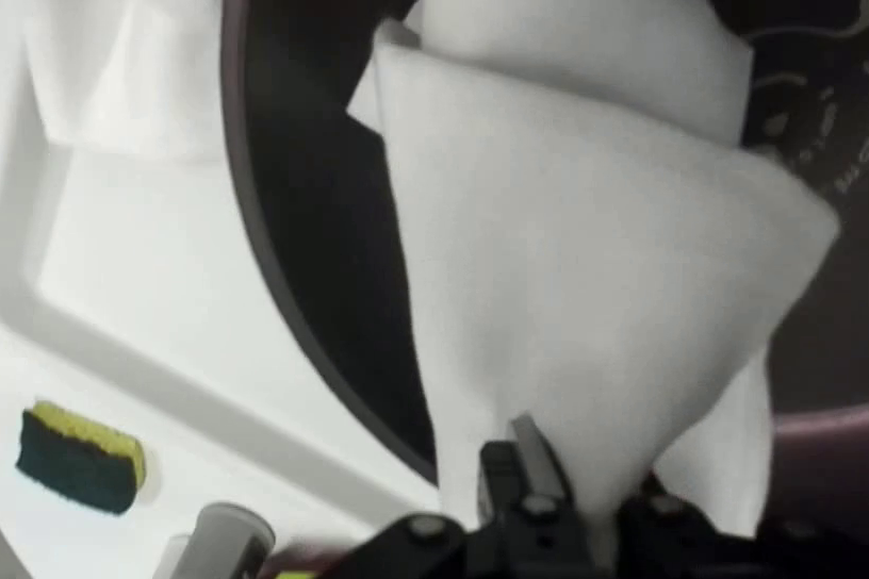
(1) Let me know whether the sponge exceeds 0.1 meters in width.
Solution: no
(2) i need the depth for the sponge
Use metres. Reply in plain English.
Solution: Around 0.411 meters.
